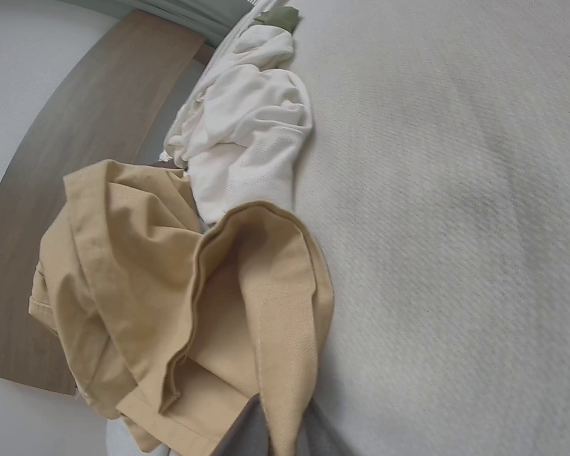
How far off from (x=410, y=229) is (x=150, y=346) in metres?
0.13

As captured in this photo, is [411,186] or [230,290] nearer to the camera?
[411,186]

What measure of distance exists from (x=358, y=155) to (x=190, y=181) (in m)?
0.14

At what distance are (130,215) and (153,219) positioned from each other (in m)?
0.01

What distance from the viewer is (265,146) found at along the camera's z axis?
0.13 m

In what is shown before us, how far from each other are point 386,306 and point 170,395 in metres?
0.10

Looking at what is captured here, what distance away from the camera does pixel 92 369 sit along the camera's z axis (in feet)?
0.31

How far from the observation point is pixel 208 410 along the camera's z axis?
0.280 ft

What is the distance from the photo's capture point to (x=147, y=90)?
2.560 ft

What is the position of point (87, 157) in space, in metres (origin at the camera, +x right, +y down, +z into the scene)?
(-0.613, -0.245, 0.618)

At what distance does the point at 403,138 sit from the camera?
0.09 m

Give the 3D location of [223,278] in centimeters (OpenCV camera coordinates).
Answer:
(-2.8, 2.3, 10.6)

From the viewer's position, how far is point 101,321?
0.338 feet

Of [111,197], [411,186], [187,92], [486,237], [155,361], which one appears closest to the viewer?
[486,237]

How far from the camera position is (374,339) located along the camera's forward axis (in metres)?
0.07

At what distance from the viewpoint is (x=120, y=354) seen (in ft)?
0.34

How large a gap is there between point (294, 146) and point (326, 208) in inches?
1.72

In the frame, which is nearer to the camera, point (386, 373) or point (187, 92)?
point (386, 373)

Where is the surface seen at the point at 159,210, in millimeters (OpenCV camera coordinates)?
(-77, -12, 139)

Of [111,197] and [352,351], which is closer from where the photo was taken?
[352,351]

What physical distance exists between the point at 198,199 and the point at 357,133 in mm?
122

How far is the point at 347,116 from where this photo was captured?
0.12 metres

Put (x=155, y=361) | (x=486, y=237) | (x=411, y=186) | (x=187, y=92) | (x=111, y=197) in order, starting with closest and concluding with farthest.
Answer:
(x=486, y=237) → (x=411, y=186) → (x=155, y=361) → (x=111, y=197) → (x=187, y=92)
